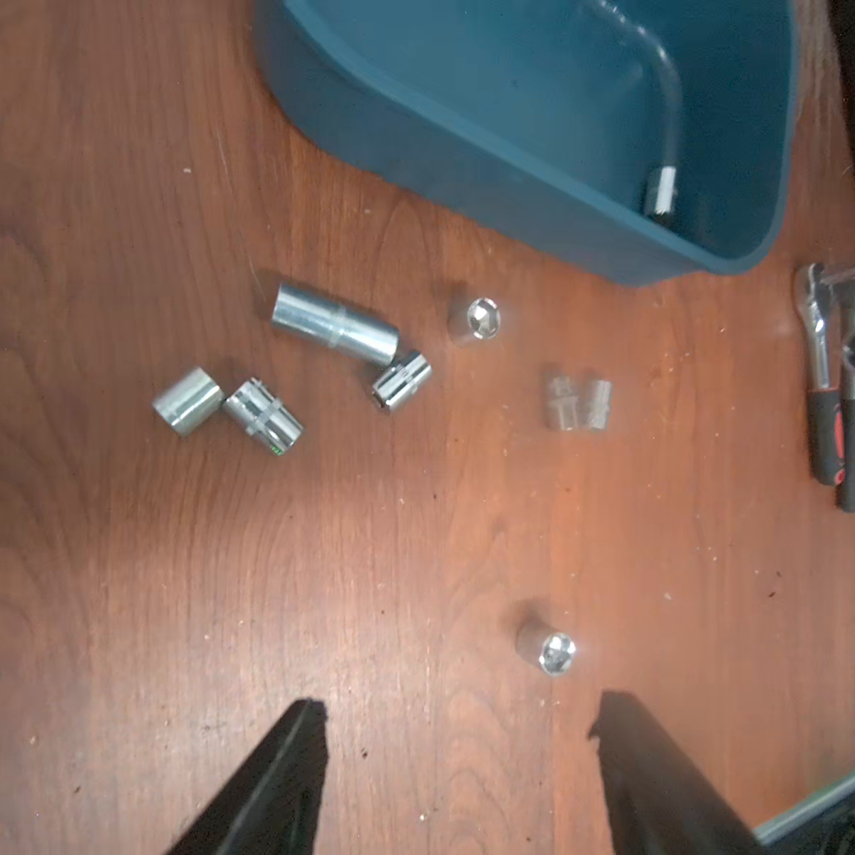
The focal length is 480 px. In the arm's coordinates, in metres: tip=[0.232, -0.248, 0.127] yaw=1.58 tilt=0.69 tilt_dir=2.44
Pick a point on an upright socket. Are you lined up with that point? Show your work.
Upright socket: at (552, 652)
Going straight down, the gripper lands at: (337, 573)
Error right in the picture ≈ 0.100 m
Error up in the picture ≈ -0.044 m
Picture right, in the arm's axes = (cos(yaw), sin(yaw)) = (cos(1.58), sin(1.58)) = (-0.009, 1.000)
Picture up, in the arm's axes = (-sin(yaw), cos(yaw)) = (-1.000, -0.009)
Move = error right * picture right + error up * picture up = 0.100 * (-0.009, 1.000) + (-0.044) * (-1.000, -0.009) = (0.043, 0.100) m
Goal = tip + move = (0.232, -0.248) + (0.043, 0.100) = (0.275, -0.148) m
Length of the move = sqrt(0.043^2 + 0.100^2) = 0.109 m
Lined up (within 0.02 m)? 0.109 >= 0.02, so no
